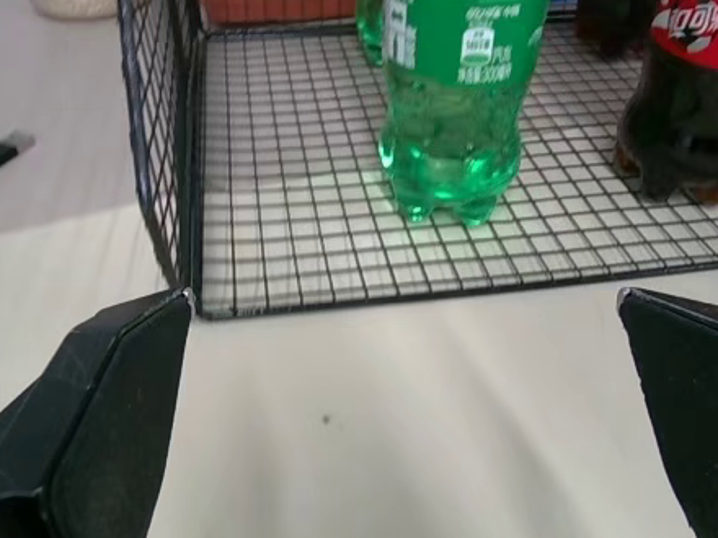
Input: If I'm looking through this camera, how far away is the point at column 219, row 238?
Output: 27.3 centimeters.
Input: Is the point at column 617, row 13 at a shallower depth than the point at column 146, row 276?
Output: Nope.
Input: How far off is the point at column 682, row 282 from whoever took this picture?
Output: 25.6 centimeters.
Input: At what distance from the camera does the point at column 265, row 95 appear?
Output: 36.9 centimeters.
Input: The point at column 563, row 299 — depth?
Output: 24.7 centimeters.
